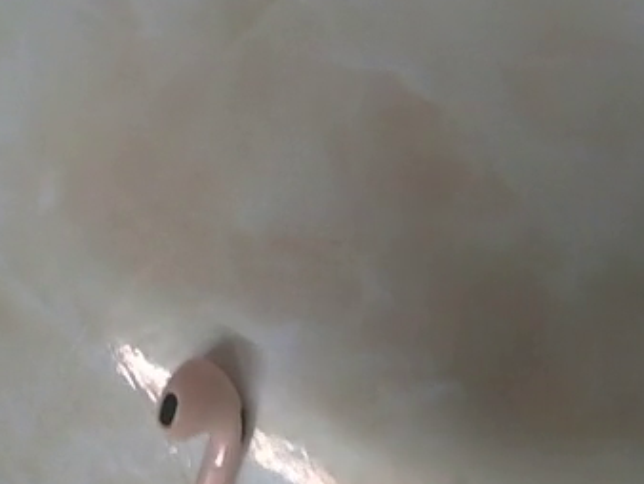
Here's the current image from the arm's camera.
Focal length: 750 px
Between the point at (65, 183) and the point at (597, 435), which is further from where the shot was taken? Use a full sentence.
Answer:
Out of the point at (597, 435) and the point at (65, 183), the one further from the camera is the point at (65, 183).
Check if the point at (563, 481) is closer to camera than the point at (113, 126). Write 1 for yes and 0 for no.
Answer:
1
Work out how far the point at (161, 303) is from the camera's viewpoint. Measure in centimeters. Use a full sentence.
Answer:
The photo places the point at (161, 303) at a depth of 14.7 centimeters.
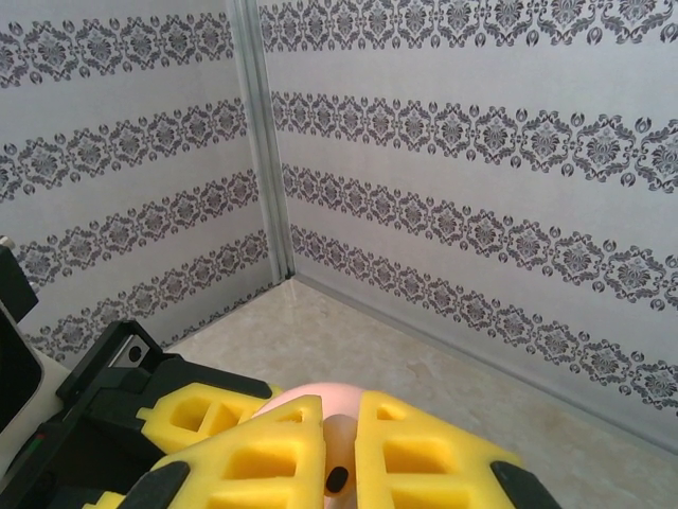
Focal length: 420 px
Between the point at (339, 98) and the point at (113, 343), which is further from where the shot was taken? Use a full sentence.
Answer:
Out of the point at (113, 343) and the point at (339, 98), the one further from the camera is the point at (339, 98).
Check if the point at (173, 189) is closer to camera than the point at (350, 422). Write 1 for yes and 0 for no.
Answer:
0
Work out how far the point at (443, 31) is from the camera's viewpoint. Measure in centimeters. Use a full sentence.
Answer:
The photo places the point at (443, 31) at a depth of 50.6 centimeters.
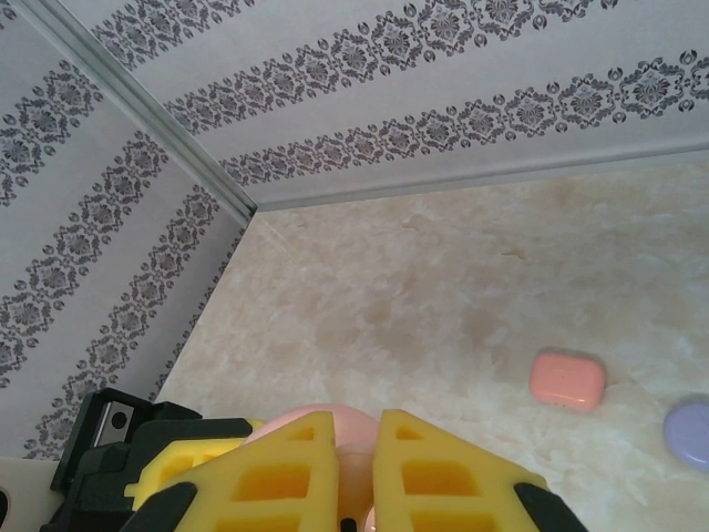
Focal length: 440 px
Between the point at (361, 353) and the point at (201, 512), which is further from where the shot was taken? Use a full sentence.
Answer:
Out of the point at (201, 512) and the point at (361, 353), the one further from the camera is the point at (361, 353).
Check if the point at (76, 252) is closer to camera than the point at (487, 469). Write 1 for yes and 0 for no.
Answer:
0
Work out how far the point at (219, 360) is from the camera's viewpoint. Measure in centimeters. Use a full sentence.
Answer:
The photo places the point at (219, 360) at a depth of 65.4 centimeters.
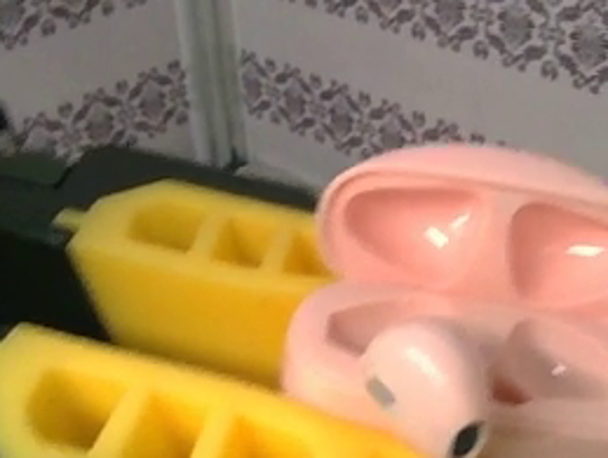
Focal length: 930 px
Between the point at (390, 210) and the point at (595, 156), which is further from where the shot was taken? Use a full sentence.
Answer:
Out of the point at (595, 156) and the point at (390, 210), the one further from the camera is the point at (595, 156).
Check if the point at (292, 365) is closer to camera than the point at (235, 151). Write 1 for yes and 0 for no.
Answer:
1
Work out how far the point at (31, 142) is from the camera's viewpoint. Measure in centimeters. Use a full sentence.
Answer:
The photo places the point at (31, 142) at a depth of 81.6 centimeters.
